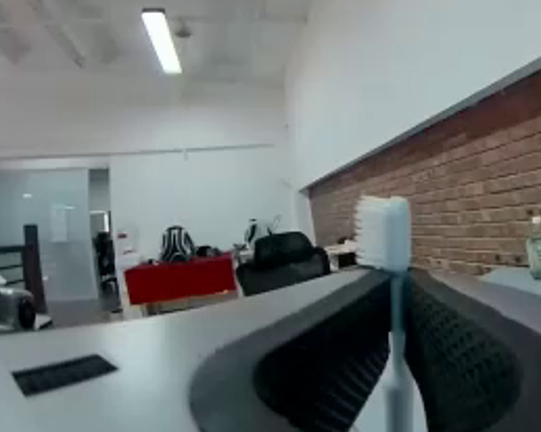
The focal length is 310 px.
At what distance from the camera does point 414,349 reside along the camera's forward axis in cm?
10.6

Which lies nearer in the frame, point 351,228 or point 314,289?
point 314,289

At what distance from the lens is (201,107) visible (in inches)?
189.29

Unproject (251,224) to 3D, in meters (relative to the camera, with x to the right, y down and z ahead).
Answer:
(-0.262, 0.118, 4.747)

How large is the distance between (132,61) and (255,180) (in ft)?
8.086

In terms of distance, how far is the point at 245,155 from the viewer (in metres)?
4.782

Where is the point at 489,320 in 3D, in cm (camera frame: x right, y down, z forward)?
(5.3, 3.1, 7.1)

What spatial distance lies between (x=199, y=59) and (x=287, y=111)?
1.510 metres

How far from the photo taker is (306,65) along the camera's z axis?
3.491m

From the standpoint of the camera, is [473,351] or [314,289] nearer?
[473,351]

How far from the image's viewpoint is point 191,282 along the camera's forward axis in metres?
4.030

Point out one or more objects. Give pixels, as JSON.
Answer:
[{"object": "pale toothbrush", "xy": [391, 360]}]

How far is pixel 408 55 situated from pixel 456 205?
2.618 feet

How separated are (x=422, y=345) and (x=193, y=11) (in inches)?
151.95

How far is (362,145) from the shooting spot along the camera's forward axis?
81.55 inches

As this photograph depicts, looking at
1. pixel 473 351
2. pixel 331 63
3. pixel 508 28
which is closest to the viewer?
pixel 473 351

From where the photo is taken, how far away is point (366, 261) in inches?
4.50

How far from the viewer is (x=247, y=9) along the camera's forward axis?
10.071 feet
